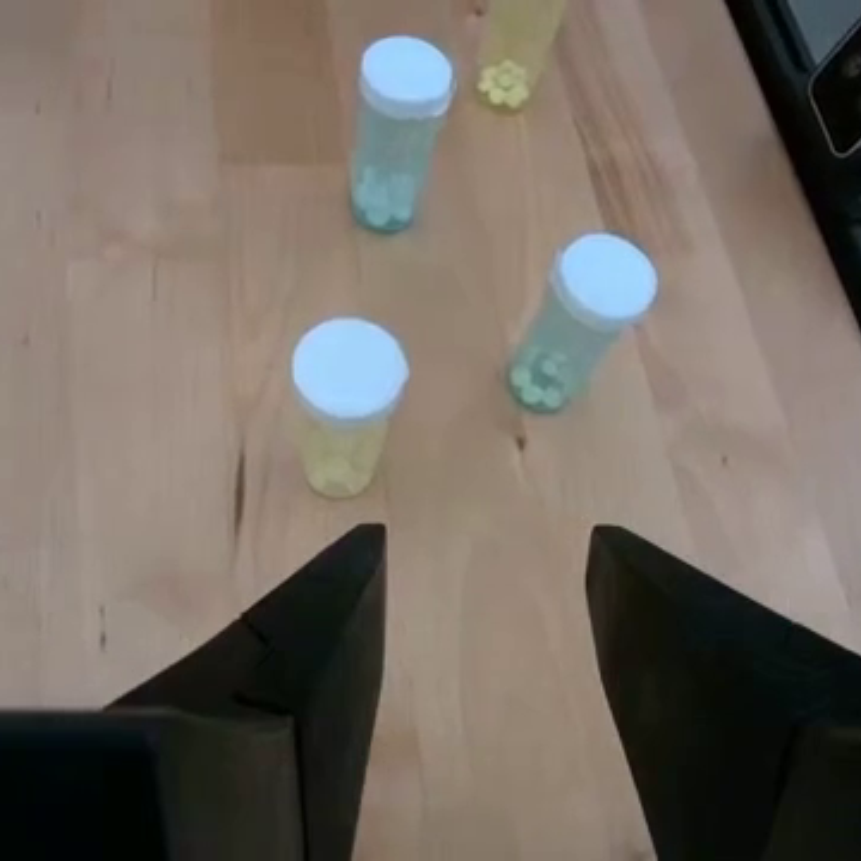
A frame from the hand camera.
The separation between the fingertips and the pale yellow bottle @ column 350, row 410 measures 8 cm.
